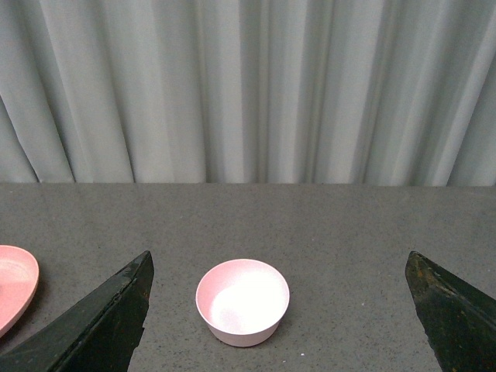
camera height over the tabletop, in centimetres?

36.4 centimeters

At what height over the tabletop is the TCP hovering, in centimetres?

29.3 centimeters

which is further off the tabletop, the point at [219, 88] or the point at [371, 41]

The point at [371, 41]

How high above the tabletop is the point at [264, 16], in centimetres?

35.1 centimeters

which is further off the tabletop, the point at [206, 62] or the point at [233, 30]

The point at [233, 30]

